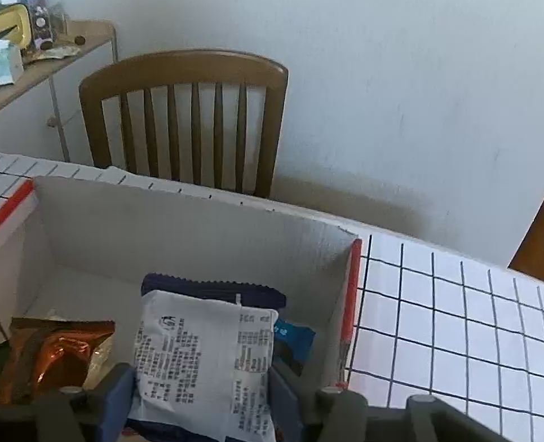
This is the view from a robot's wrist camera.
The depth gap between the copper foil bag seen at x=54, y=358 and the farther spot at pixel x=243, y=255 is 0.11 metres.
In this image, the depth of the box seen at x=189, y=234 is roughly 0.33 metres.
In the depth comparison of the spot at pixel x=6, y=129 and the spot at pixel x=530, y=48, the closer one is the spot at pixel x=6, y=129.
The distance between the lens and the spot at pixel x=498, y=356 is 0.36 metres.
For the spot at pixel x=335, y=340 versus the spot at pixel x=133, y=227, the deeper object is the spot at pixel x=133, y=227.
